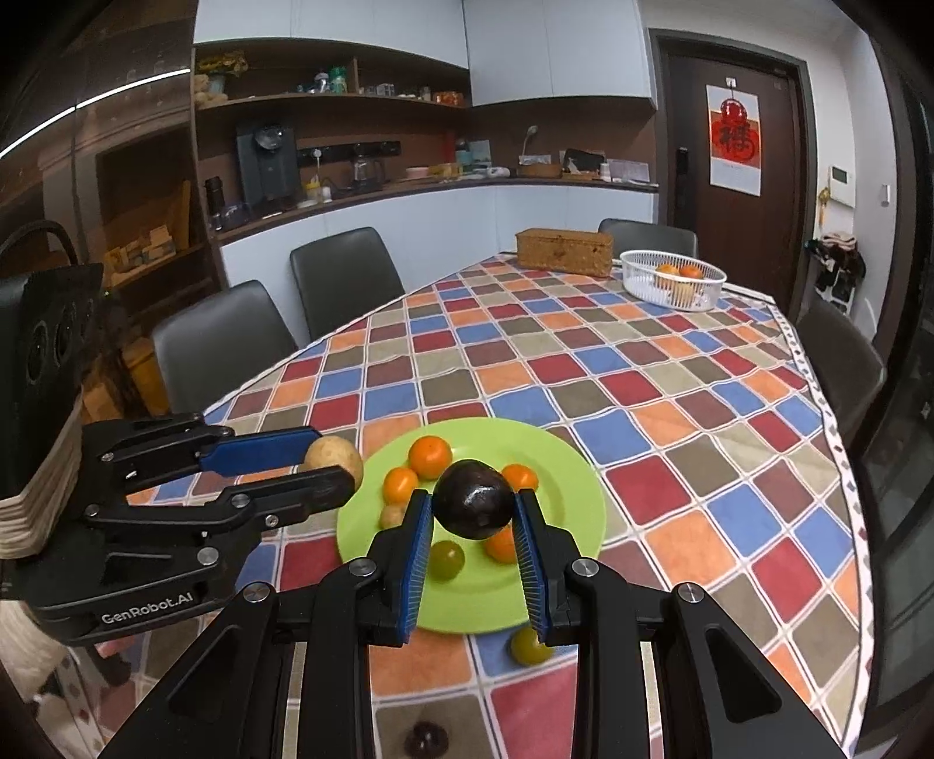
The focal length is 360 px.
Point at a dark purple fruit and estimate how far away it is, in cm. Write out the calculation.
Position in the image: (474, 505)
Edges: (443, 472), (501, 530)
Size in pixels = √((501 - 443)² + (530 - 472)²) = 82 px
Physical size ≈ 2.9 cm
Depth = focal length · physical size / size in pixels = 360 · 2.9 / 82 = 12.7 cm
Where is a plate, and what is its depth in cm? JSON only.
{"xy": [578, 502], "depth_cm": 27.7}
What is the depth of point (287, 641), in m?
0.062
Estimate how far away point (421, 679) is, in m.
0.181
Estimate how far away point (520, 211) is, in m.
1.830
